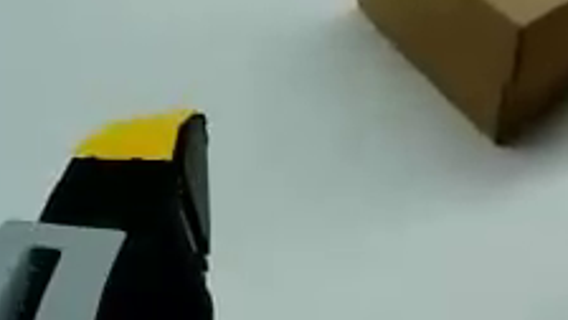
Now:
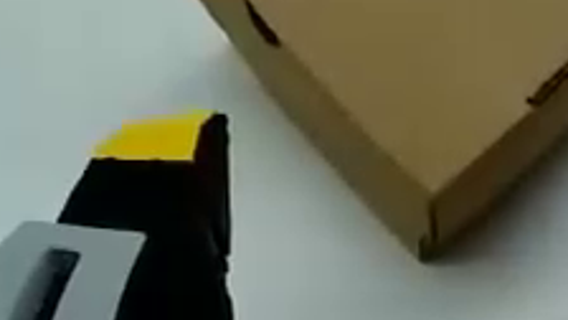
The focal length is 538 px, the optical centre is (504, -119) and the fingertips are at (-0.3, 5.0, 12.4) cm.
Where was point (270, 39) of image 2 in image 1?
out of view
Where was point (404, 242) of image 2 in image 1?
[480, 128]
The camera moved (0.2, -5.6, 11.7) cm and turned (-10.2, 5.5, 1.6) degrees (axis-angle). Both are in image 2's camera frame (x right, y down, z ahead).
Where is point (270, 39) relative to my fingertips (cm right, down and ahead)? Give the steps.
In image 1: out of view, so can't triangulate
Estimated depth: about 15.9 cm
Right of the camera: about -7.7 cm
Down from the camera: about 5.2 cm
Offset = (right, down, depth) - fingertips = (-7.7, 5.2, 15.9) - (-0.3, 5.0, 12.4) = (-7.4, 0.2, 3.5) cm
Between the fingers? no
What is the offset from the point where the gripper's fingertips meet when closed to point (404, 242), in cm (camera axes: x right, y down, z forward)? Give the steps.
In image 1: (480, 128)
Lens distortion: too large to triangulate
Estimated depth: about 17.3 cm
Right of the camera: about -3.9 cm
Down from the camera: about 14.1 cm
Offset = (right, down, depth) - fingertips = (-3.9, 14.1, 17.3) - (-0.3, 5.0, 12.4) = (-3.6, 9.1, 4.9) cm
Between the fingers? no
